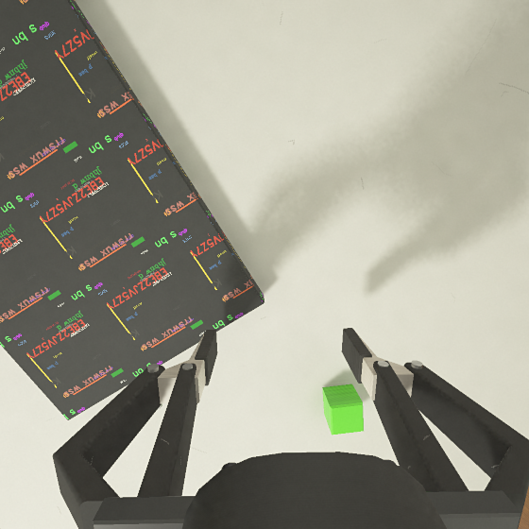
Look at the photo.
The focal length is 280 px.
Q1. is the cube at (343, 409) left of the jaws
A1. no

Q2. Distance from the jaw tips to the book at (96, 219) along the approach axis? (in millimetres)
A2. 16 millimetres

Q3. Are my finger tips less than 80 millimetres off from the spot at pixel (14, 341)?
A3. no

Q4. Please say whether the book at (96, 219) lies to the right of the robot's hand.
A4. no

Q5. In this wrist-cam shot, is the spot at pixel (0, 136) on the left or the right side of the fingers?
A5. left

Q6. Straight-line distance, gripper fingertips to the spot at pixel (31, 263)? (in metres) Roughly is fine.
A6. 0.15 metres

